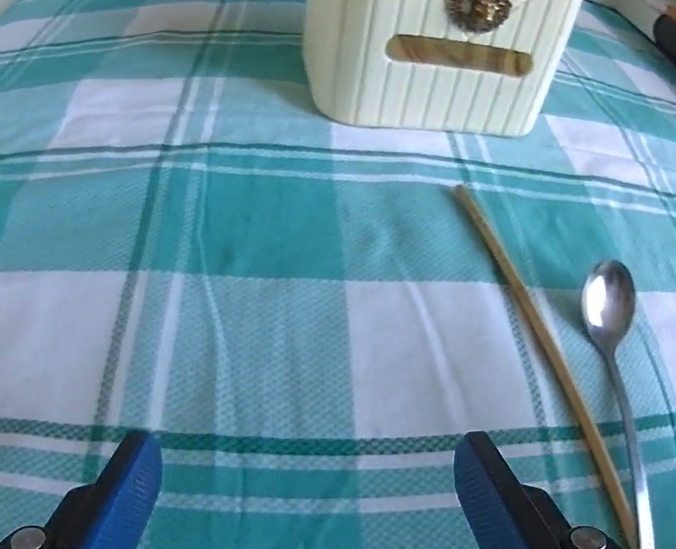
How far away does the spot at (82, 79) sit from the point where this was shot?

0.321 m.

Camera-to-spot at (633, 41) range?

0.580 m.

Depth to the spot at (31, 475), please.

0.148 m.

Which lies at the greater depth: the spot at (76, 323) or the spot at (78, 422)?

The spot at (76, 323).

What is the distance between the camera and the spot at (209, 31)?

0.384 m.

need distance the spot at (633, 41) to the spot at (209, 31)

0.591 m.

